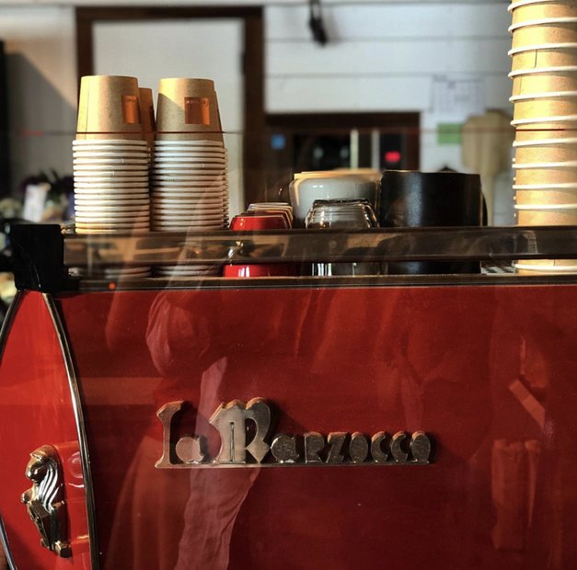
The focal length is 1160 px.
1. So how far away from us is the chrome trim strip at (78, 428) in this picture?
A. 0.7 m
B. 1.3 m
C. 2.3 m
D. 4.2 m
B.
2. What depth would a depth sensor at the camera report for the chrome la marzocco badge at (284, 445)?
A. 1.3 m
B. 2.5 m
A.
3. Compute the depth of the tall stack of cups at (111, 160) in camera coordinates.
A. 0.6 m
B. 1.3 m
B.
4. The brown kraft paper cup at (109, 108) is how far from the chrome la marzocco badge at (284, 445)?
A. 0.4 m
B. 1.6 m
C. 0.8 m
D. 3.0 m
A.
